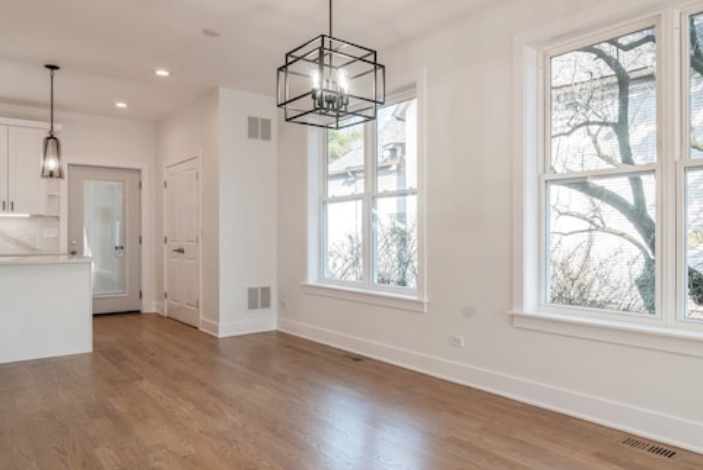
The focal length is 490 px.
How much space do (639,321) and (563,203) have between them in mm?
918

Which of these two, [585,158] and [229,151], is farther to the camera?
[229,151]

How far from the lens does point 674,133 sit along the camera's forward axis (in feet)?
9.11

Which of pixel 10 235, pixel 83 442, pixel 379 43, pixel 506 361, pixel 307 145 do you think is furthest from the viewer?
pixel 10 235

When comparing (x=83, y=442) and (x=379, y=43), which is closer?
(x=83, y=442)

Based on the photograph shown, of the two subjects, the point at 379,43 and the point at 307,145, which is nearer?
the point at 379,43

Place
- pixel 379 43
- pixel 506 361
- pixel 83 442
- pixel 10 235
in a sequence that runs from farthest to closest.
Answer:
pixel 10 235 > pixel 379 43 > pixel 506 361 > pixel 83 442

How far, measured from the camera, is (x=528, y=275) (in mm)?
3424

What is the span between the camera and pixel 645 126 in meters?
2.96

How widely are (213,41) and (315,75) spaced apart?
2314 millimetres

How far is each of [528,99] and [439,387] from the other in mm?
2242

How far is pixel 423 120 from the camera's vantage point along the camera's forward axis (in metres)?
4.19

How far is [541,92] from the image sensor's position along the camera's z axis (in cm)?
348

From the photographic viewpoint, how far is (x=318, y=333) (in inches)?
213

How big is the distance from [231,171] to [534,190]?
11.7 feet

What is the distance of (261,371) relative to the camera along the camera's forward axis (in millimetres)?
4268

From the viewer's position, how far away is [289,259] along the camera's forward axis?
5.89 meters

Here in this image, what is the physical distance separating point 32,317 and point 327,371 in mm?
2904

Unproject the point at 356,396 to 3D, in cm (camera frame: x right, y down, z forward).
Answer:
(4, 119, 361)

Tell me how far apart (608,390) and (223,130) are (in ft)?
15.2

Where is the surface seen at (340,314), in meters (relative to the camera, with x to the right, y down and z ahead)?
(-0.11, 0.83, 5.13)

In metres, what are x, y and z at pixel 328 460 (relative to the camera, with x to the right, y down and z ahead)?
(-0.12, 1.19, 2.59)

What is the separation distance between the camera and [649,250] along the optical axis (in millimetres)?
2927
